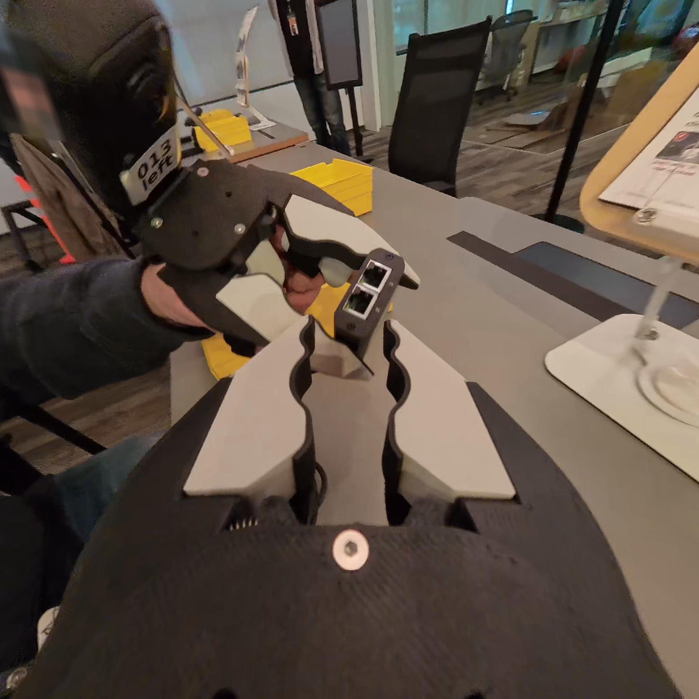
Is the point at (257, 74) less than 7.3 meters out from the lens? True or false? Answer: True.
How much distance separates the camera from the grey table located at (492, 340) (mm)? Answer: About 403 millimeters from the camera.
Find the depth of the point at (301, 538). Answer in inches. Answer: It's roughly 2.0 inches from the lens.
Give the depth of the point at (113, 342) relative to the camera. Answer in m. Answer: That's 0.246 meters.
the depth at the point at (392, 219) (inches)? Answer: 28.5 inches, roughly.
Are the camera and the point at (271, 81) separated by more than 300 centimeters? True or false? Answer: True.
